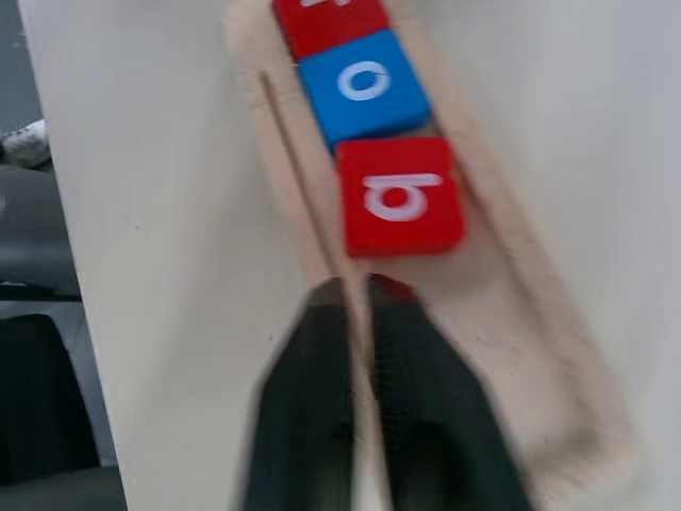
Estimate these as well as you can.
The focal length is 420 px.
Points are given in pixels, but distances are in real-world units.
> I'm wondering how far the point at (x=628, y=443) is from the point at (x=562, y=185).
70 millimetres
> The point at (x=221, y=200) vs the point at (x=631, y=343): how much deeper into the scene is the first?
36 millimetres
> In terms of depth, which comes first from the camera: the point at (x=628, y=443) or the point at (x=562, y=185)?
The point at (x=628, y=443)
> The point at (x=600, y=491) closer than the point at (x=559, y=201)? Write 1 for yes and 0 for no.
1
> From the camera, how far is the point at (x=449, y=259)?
118 millimetres
